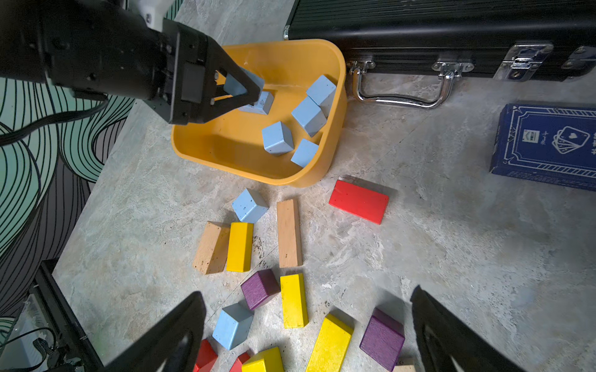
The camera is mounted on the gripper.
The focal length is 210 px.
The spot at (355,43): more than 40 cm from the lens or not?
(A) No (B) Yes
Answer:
A
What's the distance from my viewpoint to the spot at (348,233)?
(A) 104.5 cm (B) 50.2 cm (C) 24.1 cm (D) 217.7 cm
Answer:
C
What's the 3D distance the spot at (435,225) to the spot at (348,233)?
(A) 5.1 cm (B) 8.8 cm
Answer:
B
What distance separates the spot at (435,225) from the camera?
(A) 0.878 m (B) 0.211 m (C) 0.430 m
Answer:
B
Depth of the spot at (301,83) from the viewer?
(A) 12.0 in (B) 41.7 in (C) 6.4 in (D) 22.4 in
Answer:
A
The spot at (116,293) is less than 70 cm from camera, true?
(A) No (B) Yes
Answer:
B
